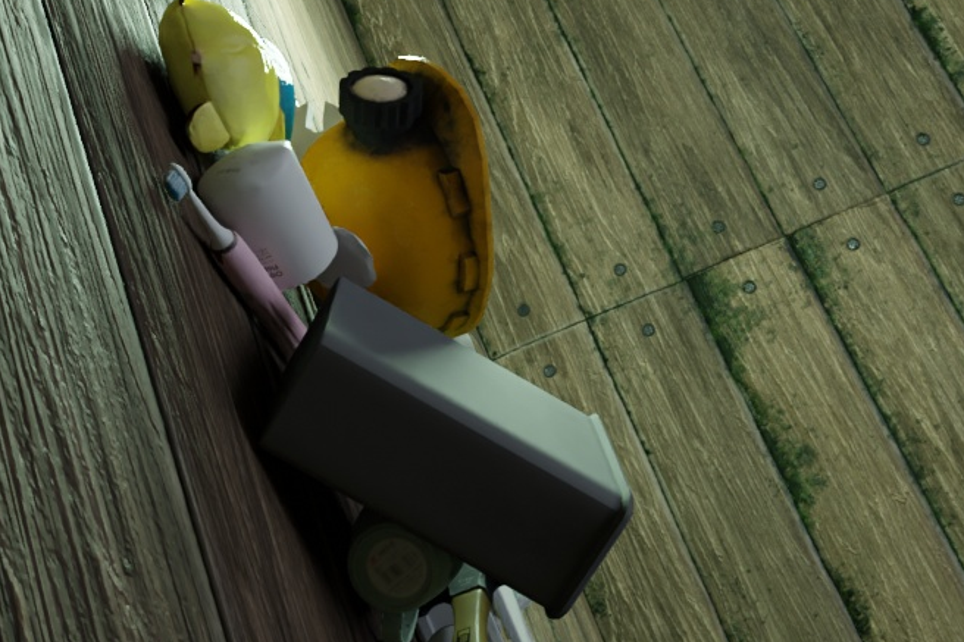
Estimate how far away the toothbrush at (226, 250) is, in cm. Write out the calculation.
Edges: (170, 165), (297, 347)
Actual size parallel to the image plane ≈ 15.8 cm
Size in pixels = √((297 − 170)² + (347 − 165)²) = 222 px
Focal length ≈ 1350 px
Depth = focal length × actual size ÷ size in pixels = 1350 × 15.8 ÷ 222 = 96.1 cm
